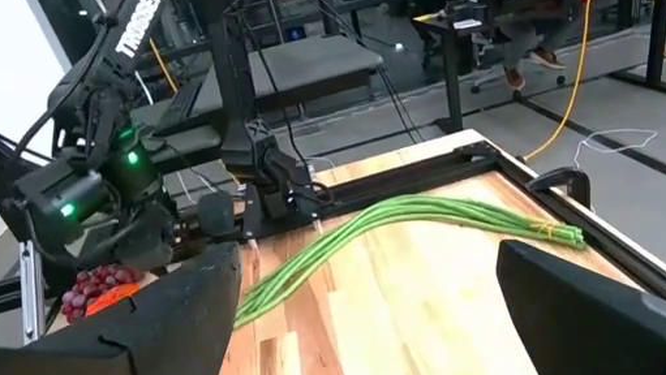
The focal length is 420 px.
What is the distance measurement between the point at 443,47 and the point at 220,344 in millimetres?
2812

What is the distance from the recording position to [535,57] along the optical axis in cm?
356.4

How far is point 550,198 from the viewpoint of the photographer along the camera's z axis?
577 mm

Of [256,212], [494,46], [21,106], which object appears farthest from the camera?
[494,46]

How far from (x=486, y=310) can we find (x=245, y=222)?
1.323ft

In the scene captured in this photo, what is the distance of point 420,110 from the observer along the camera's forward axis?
11.708 feet

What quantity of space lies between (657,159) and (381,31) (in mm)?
2296

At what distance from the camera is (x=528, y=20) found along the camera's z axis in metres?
2.349

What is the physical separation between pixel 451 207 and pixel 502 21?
203.0 cm

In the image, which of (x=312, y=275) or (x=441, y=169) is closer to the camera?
(x=312, y=275)

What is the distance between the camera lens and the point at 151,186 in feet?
1.502

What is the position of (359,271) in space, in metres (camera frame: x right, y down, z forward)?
(0.035, 0.112, 0.564)

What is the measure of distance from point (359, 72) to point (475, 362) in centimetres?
76.5

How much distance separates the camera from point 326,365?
443 mm

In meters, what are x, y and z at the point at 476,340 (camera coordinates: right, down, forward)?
(0.146, 0.156, 0.426)

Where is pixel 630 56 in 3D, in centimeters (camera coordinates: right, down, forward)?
(252.2, -111.1, 351.5)

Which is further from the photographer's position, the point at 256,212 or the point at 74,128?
the point at 256,212

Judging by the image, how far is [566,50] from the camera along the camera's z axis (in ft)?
12.569

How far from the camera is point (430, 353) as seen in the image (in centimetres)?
42.5

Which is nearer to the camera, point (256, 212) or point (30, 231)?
point (30, 231)

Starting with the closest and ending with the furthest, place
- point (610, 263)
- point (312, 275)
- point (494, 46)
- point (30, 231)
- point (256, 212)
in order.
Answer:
point (30, 231)
point (610, 263)
point (312, 275)
point (256, 212)
point (494, 46)

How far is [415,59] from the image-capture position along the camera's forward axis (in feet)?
12.401

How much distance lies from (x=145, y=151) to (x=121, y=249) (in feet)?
0.359
